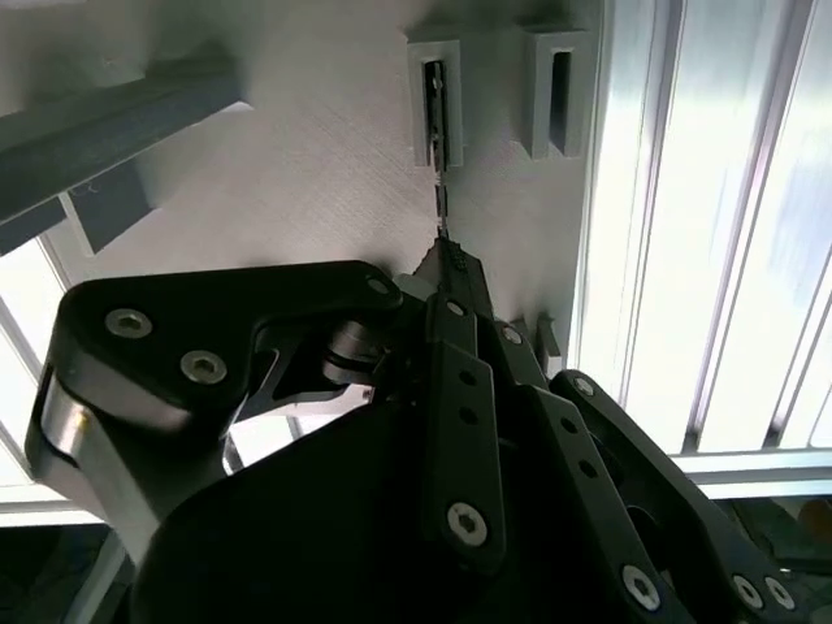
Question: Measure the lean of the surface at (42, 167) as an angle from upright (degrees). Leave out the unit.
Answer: 2

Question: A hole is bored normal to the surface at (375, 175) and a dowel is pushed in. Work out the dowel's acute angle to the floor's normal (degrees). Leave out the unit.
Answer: 0

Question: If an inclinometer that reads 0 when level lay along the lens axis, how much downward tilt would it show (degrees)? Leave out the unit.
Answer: 58

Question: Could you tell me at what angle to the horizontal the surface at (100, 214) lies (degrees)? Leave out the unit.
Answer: 88

